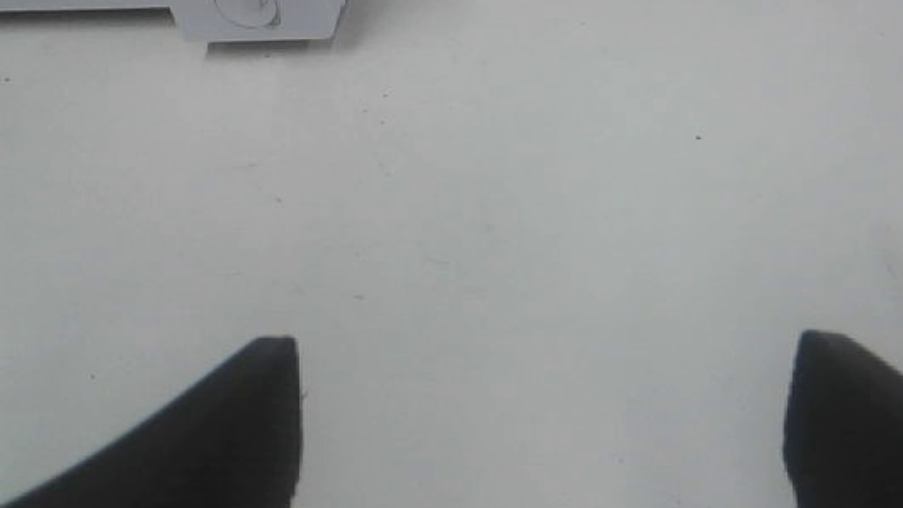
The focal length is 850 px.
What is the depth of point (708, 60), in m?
0.529
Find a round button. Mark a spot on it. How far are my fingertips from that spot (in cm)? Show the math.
Where the fingertips would meet: pixel (545, 395), depth ~ 12.0 cm
Round button: pixel (247, 4), depth ~ 50.2 cm
Ahead = object depth - fingertip depth = 50.2 - 12.0 = 38.2 cm
Right of the fingertips ~ -17.4 cm
Down from the fingertips ~ -13.2 cm
Distance = sqrt(ahead**2 + right**2 + down**2) = sqrt(38.2**2 + (-17.4)**2 + (-13.2)**2) = 44.0 cm
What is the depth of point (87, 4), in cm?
50.3
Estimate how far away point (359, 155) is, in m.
0.482
